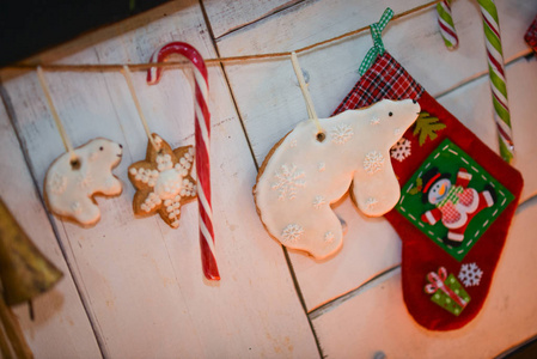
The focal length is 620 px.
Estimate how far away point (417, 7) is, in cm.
41.6
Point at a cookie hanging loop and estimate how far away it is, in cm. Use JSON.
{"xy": [56, 116], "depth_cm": 35.2}
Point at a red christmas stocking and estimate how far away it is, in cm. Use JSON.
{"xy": [441, 204], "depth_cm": 41.9}
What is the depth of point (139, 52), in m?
0.373
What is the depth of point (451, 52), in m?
0.429
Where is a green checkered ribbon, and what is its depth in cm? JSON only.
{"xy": [376, 41], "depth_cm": 40.4}
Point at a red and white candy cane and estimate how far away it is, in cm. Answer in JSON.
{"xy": [200, 145], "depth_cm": 36.8}
